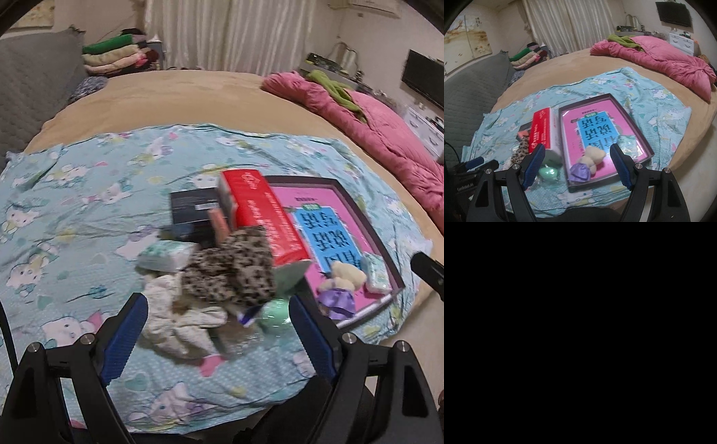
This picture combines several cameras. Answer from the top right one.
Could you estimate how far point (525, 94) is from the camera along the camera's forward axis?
2.417 ft

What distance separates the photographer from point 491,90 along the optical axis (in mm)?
864

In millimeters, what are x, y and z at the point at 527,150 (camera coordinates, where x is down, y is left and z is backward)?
(82, 127, -230)

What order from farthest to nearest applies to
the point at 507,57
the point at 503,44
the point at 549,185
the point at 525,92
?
1. the point at 503,44
2. the point at 507,57
3. the point at 525,92
4. the point at 549,185

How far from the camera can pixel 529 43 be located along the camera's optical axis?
6.636 feet

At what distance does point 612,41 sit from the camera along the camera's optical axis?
83.1cm

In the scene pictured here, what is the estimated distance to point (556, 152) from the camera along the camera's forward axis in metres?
0.254

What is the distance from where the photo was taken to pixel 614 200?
188mm

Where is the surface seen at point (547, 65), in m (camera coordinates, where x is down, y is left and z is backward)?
(-0.685, 0.413, -1.257)

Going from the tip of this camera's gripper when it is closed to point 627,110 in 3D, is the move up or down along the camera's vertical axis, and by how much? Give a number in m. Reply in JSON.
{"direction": "up", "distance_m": 0.060}

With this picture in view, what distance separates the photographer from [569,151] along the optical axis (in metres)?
0.307

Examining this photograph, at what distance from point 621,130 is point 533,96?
595 millimetres

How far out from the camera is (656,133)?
264mm

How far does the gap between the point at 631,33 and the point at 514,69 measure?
2.871m

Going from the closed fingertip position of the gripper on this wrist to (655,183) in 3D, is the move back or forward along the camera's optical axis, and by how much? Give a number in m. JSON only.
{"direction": "back", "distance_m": 0.073}

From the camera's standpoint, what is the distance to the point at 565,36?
2.153 metres

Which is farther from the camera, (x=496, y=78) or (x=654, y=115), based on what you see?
(x=496, y=78)

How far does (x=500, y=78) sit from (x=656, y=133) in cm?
164.8

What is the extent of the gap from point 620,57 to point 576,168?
0.973 metres

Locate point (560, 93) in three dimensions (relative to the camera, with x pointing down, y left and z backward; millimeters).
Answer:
(-135, 107, -597)

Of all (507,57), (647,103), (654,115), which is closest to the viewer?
(654,115)

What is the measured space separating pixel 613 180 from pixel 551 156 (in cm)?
16.9

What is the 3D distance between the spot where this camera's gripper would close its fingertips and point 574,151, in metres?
0.185

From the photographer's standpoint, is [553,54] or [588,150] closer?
[588,150]

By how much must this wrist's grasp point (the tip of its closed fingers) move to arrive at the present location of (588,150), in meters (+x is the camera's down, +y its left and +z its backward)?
(0.048, -0.024, -0.126)

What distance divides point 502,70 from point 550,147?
1586 mm

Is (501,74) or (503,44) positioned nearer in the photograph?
(501,74)
